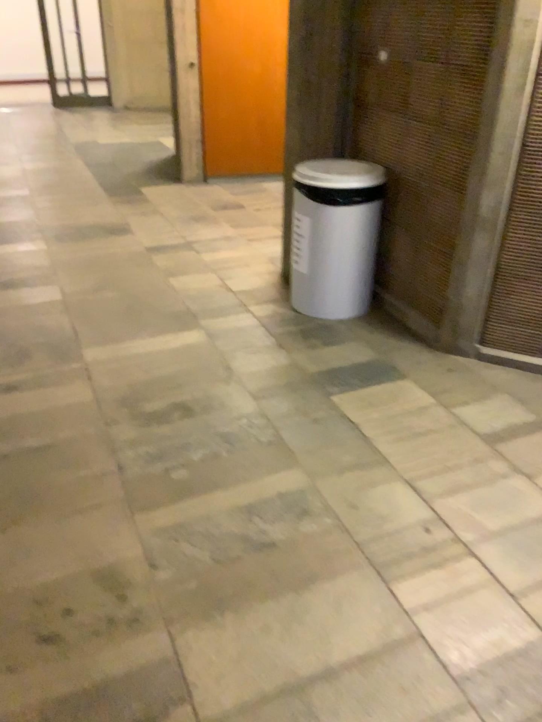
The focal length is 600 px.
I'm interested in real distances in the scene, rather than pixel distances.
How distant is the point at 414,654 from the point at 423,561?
12.2 inches

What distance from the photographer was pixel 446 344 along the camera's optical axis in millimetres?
2863

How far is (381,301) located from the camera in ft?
10.8

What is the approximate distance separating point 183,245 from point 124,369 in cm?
171

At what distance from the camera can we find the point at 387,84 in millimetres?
2980

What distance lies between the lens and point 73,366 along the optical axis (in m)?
2.75

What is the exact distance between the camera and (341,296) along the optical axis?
307cm

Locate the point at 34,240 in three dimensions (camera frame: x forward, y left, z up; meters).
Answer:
(4.31, 1.68, 0.81)

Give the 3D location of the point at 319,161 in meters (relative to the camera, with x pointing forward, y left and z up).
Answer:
(3.30, -0.27, 1.05)

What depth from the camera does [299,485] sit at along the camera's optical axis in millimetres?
2064

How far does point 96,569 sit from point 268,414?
3.06 feet

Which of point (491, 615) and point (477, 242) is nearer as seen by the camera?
point (491, 615)

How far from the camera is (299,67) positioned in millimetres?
3129

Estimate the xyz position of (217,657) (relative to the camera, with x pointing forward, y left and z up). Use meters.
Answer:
(1.50, 0.13, -0.76)

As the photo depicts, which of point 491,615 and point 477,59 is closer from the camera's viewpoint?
point 491,615

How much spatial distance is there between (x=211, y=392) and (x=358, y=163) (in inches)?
58.6

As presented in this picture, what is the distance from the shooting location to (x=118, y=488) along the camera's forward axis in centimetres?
205

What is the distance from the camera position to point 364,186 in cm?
285

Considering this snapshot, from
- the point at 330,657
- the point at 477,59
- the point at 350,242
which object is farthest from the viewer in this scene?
the point at 350,242

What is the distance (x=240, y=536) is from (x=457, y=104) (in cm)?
197

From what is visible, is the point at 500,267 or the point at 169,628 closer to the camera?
the point at 169,628

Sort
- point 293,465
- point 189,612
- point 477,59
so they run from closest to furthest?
point 189,612 < point 293,465 < point 477,59

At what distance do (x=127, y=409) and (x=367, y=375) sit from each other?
105 centimetres
